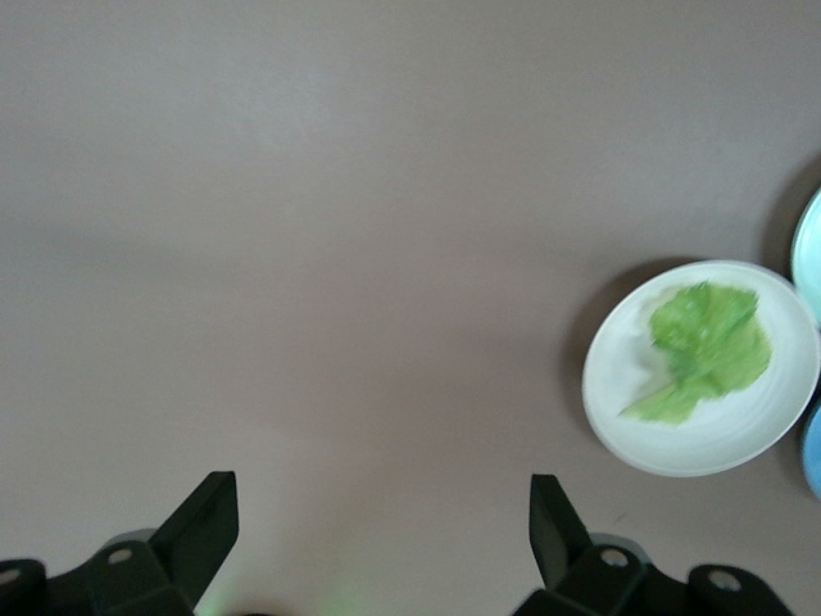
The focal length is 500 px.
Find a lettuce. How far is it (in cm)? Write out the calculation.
Position in the image: (711, 339)
Opposite edges: (685, 419), (725, 287)
Span in pixels = sqrt((725 - 685)^2 + (419 - 287)^2) = 138 px
Physical span ≈ 14.2 cm
Depth = focal length * physical span / span in pixels = 500 * 14.2 / 138 = 51.4 cm
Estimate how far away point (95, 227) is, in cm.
49.7
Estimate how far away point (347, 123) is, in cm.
46.0
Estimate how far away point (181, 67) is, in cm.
45.2
